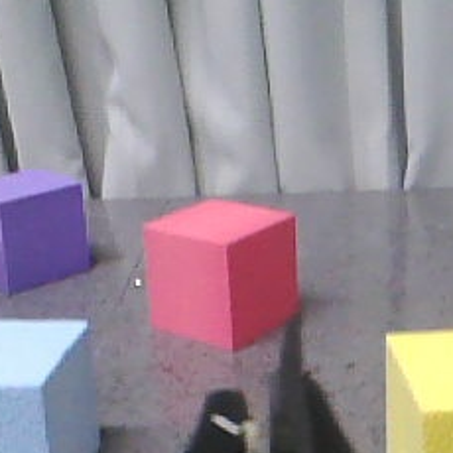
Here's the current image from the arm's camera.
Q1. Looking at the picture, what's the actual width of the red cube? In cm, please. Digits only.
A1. 8.2

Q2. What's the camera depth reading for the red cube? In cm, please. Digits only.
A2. 50.1

